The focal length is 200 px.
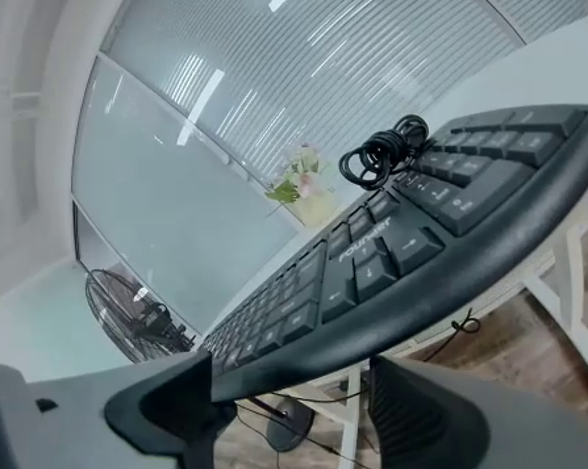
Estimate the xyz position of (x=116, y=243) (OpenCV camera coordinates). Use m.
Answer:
(-1.188, 0.028, 1.064)

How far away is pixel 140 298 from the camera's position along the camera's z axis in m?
0.782

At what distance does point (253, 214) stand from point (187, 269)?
0.527 m

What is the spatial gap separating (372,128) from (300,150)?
29.9cm

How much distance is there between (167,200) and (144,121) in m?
0.391

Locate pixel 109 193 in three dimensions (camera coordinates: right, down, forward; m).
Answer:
(-1.090, -0.278, 0.930)

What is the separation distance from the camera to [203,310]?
3.459ft

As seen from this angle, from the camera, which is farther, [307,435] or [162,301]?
[162,301]

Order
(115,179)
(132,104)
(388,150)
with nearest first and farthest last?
1. (388,150)
2. (132,104)
3. (115,179)

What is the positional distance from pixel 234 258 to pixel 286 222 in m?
0.304

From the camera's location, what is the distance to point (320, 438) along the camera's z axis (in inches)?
27.07

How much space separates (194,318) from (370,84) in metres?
1.430

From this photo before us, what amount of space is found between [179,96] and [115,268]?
4.541ft

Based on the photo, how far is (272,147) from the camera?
2.158 feet

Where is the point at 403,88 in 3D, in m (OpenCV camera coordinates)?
(0.320, -0.439, 0.490)

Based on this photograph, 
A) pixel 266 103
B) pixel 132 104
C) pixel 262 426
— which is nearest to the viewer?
pixel 266 103

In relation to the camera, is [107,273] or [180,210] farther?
[180,210]

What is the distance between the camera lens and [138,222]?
943 millimetres

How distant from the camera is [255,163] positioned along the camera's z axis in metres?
0.690

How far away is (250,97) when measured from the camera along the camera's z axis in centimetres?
61.3

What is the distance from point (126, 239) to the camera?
40.17 inches

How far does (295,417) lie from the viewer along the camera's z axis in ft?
2.835

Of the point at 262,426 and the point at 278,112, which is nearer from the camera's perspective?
the point at 278,112
